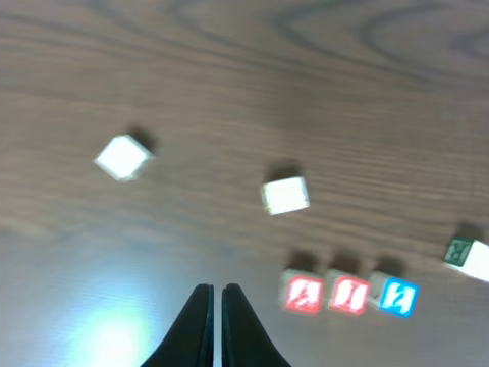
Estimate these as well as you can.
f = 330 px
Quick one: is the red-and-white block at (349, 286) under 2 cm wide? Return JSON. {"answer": false}
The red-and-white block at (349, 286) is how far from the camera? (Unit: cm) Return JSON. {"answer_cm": 30.1}
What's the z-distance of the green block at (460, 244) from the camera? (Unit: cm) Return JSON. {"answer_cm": 32.3}
